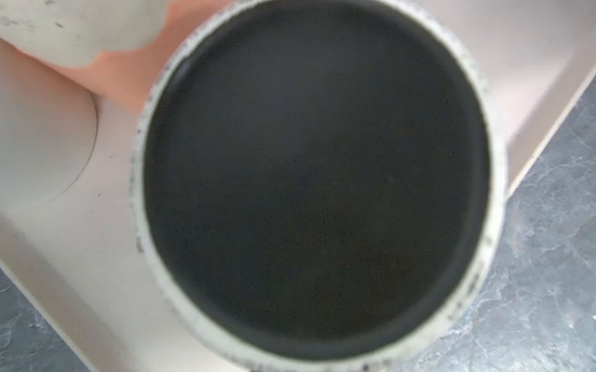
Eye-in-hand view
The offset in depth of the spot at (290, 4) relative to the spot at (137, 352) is -9.9cm.
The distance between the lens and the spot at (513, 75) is 16.1cm.
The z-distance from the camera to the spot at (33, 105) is 13.8cm.
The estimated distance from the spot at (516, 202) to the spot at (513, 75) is 6.4cm.
